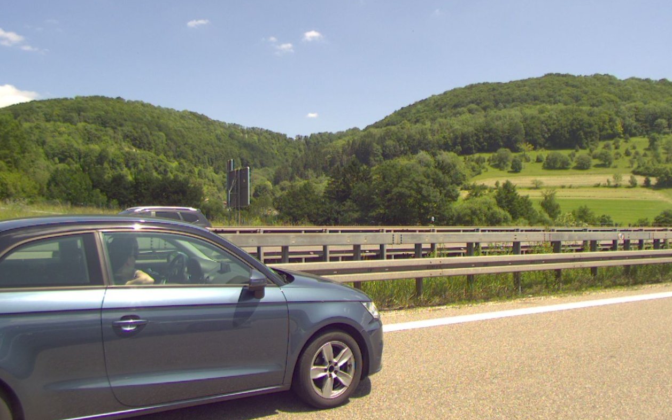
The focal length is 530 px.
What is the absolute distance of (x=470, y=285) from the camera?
10016 mm

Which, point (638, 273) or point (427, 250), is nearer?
point (427, 250)

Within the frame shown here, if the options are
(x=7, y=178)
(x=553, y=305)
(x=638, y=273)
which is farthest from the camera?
(x=7, y=178)

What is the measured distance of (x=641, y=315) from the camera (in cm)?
801

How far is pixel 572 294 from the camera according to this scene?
31.9 feet

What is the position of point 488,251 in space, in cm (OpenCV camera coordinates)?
(332, 87, 1196)

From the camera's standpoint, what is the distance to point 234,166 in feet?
95.1

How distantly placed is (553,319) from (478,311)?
98 cm

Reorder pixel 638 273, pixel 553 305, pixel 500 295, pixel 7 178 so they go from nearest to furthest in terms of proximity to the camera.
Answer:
pixel 553 305 < pixel 500 295 < pixel 638 273 < pixel 7 178

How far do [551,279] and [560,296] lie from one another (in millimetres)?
2088

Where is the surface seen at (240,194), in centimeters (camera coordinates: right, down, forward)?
(-528, -84, 2851)

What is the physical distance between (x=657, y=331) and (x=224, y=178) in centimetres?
2577

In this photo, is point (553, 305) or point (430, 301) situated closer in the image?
point (553, 305)

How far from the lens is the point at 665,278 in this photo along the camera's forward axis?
13.5 metres

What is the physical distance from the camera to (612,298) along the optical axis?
949 centimetres

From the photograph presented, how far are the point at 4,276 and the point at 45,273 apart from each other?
2.58 feet

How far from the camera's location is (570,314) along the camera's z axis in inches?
316

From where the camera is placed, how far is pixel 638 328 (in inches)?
280

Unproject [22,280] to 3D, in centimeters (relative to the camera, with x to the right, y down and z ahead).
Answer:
(-194, 42, 309)

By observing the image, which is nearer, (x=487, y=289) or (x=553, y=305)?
(x=553, y=305)

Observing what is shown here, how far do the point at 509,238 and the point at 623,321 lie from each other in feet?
11.8

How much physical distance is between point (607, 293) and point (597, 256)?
1953 millimetres

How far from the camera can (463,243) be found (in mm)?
10157
